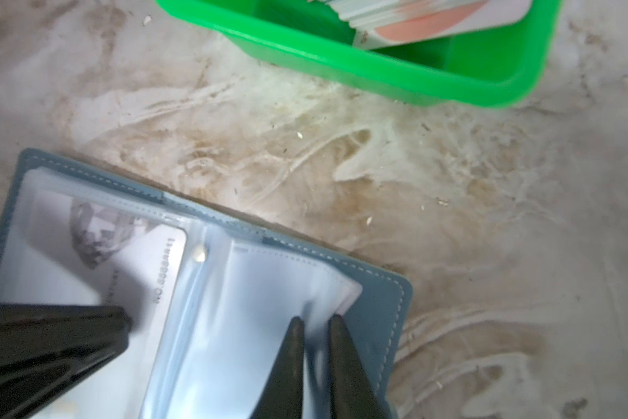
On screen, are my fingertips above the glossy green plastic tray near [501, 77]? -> No.
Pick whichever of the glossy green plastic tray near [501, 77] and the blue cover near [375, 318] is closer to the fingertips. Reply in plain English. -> The blue cover.
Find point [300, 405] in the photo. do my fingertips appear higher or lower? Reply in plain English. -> The fingertips are higher in the photo.
